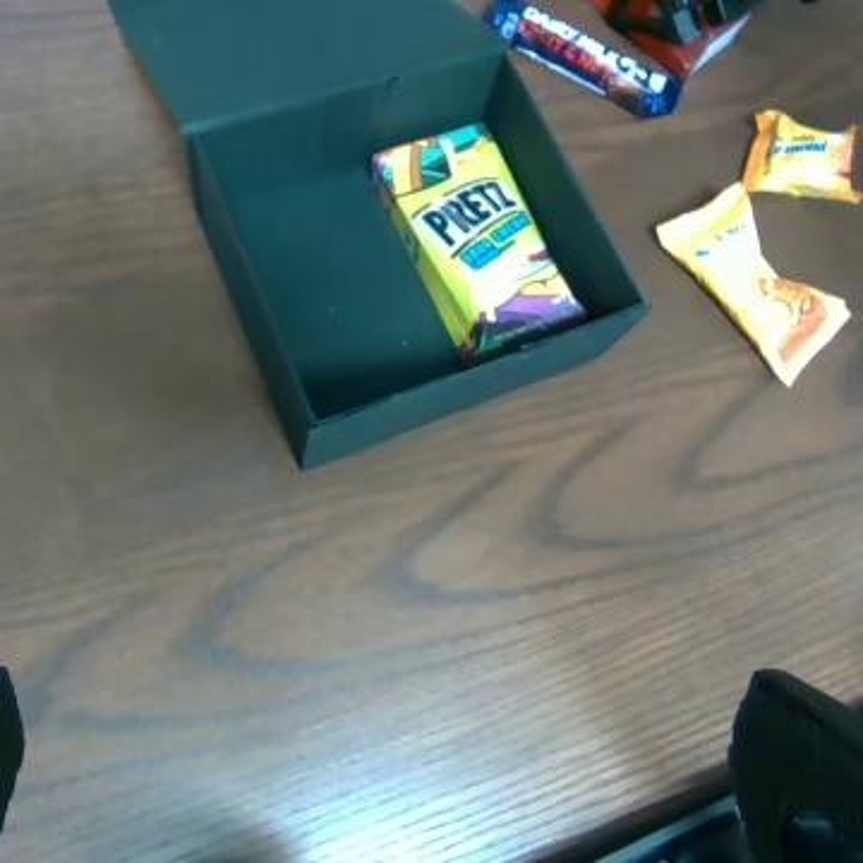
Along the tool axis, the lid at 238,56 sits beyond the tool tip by 43.2cm.
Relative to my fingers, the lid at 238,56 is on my left.
